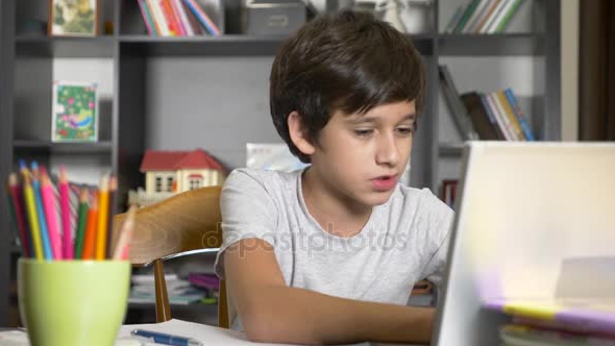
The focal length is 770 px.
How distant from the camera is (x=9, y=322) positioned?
8.93 feet

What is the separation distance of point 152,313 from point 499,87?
1.57m

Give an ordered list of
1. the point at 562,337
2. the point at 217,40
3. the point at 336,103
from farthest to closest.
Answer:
the point at 217,40 → the point at 336,103 → the point at 562,337

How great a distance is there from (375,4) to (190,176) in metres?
0.92

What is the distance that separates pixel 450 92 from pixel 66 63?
1.49m

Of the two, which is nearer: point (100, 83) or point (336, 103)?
point (336, 103)

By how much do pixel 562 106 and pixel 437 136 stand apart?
0.48 metres

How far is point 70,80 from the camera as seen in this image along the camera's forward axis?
9.90 feet

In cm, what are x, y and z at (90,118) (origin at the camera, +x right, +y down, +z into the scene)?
(-79, -20, 279)

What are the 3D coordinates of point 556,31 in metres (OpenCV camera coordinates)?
(0.86, -0.49, 2.67)

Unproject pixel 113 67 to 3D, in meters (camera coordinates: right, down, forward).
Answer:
(-0.75, -0.41, 2.97)

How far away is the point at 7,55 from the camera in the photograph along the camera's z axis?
2756 mm

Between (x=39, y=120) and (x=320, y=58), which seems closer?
(x=320, y=58)

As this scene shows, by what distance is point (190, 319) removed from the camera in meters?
2.95

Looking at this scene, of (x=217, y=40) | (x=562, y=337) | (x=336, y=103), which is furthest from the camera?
(x=217, y=40)

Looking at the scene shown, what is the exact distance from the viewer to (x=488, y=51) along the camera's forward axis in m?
2.88

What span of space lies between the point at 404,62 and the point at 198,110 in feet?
6.27

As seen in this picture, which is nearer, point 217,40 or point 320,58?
point 320,58

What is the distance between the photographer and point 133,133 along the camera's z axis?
2.88 m

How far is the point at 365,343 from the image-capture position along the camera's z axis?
2.63 ft

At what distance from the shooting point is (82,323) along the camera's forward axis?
59 cm

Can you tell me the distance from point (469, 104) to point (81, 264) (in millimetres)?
2330

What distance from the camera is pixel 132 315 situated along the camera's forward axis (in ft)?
9.22
